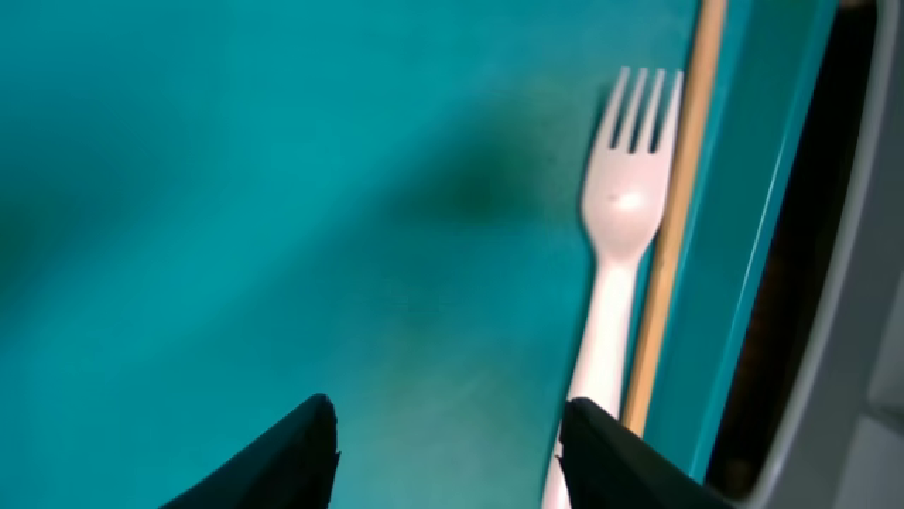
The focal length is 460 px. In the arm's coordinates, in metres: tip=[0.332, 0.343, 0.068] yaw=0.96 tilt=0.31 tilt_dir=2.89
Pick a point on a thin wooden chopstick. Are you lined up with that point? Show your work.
Thin wooden chopstick: pixel (711, 20)
Spot straight below the gripper: (471, 319)
Offset right in the image ≈ 0.075 m
Offset up in the image ≈ 0.101 m
Image right, in the arm's axes = (cos(yaw), sin(yaw)) = (cos(0.96), sin(0.96)) = (0.574, 0.819)
Image up, in the arm's axes = (-sin(yaw), cos(yaw)) = (-0.819, 0.574)
Move = offset right × image right + offset up × image up = 0.075 × (0.574, 0.819) + 0.101 × (-0.819, 0.574) = (-0.040, 0.119) m
New position = tip + move = (0.332, 0.343) + (-0.040, 0.119) = (0.292, 0.462) m
Distance to move = √((-0.040)² + 0.119²) = 0.126 m
Lined up (within 0.02 m)? 0.126 ≥ 0.02, so no
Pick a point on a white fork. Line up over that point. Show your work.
White fork: pixel (626, 181)
Spot straight below the gripper: (471, 319)
Offset right in the image ≈ 0.050 m
Offset up in the image ≈ 0.050 m
Image right, in the arm's axes = (cos(yaw), sin(yaw)) = (cos(0.96), sin(0.96)) = (0.574, 0.819)
Image up, in the arm's axes = (-sin(yaw), cos(yaw)) = (-0.819, 0.574)
Move = offset right × image right + offset up × image up = 0.050 × (0.574, 0.819) + 0.050 × (-0.819, 0.574) = (-0.012, 0.070) m
New position = tip + move = (0.332, 0.343) + (-0.012, 0.070) = (0.320, 0.413) m
Distance to move = √((-0.012)² + 0.070²) = 0.071 m
Lined up to begin with (within 0.02 m)? 0.071 ≥ 0.02, so no
